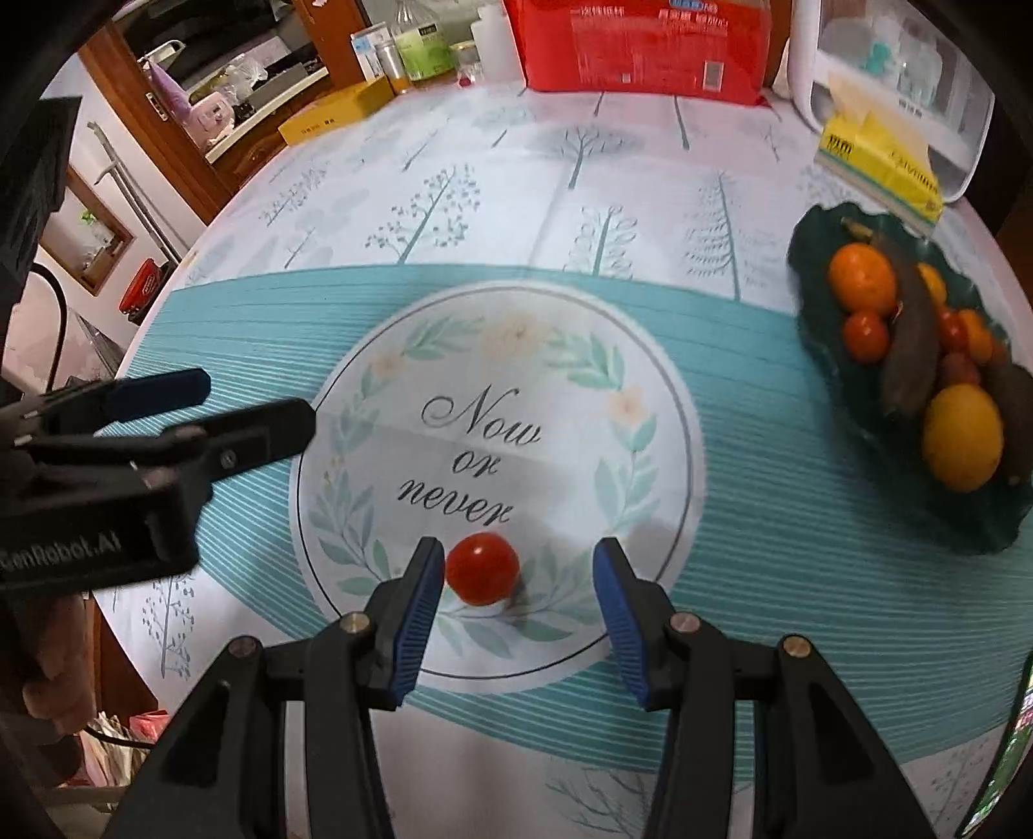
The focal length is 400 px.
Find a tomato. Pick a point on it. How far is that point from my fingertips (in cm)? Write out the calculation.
Where the fingertips would meet: pixel (521, 552), depth ≈ 12.9 cm
Tomato: pixel (482, 566), depth ≈ 13.3 cm
Ahead = object depth − fingertip depth = 13.3 − 12.9 = 0.4 cm
Right of the fingertips ≈ -1.3 cm
Down from the fingertips ≈ 0.6 cm
Total distance = √(ahead² + right² + down²) = √(0.4² + (-1.3)² + 0.6²) = 1.5 cm
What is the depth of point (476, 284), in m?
0.209
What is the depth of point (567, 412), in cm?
17.1
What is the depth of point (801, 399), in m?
0.151
